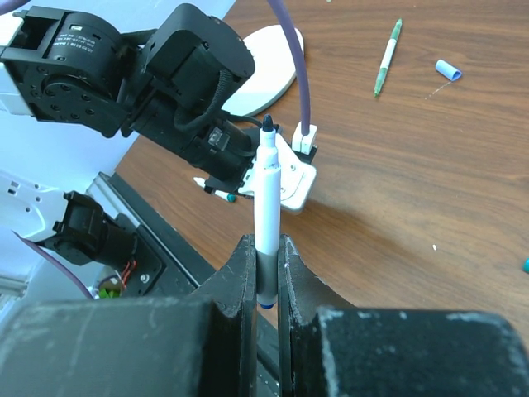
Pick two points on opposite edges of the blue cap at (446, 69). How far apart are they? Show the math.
Physical span: about 3.0 cm
Edges: (437, 63), (458, 77)
Apparent span = sqrt((458 - 437)^2 + (77 - 63)^2) = 25 px
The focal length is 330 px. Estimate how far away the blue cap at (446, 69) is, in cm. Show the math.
Depth = focal length * physical span / apparent span = 330 * 3.0 / 25 = 39.6 cm
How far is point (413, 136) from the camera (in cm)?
36.6
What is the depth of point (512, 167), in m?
0.298
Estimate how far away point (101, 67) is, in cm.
22.7
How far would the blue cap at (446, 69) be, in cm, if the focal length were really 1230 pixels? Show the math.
Depth = focal length * physical span / apparent span = 1230 * 3.0 / 25 = 147.6 cm
